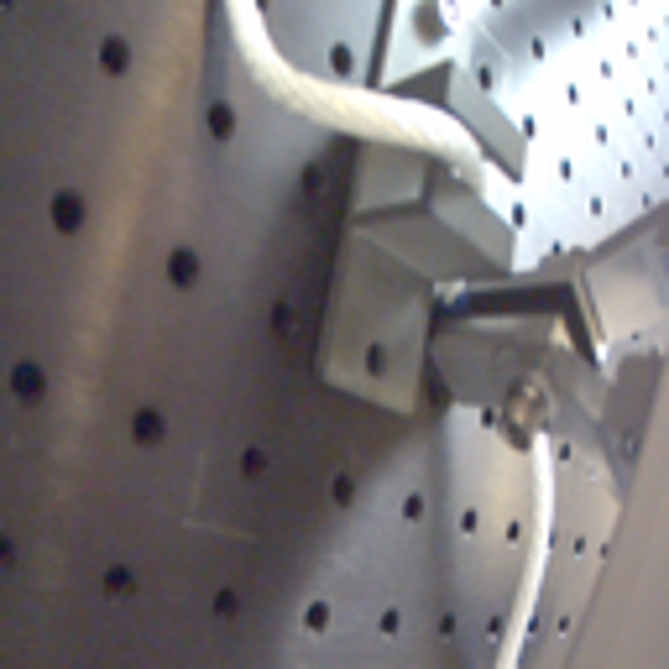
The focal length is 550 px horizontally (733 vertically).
### In three-dimensional space, how far apart are pixel (190, 331) and pixel (222, 206)?
2.0 centimetres

### Which has the larger depth value, pixel (546, 635) or pixel (138, 128)?
pixel (546, 635)

### From the camera, how far is pixel (175, 310)?
10.5 centimetres

### So how far away from us is pixel (133, 138) in this picture?
9.9 centimetres

### How far off is pixel (222, 206) from whoever took this picture?
11.1 centimetres

### Give an estimate of the distance between pixel (133, 138) and pixel (237, 587).
7.4 centimetres

### Pixel (237, 587) is how far from the camera?
11.5 centimetres

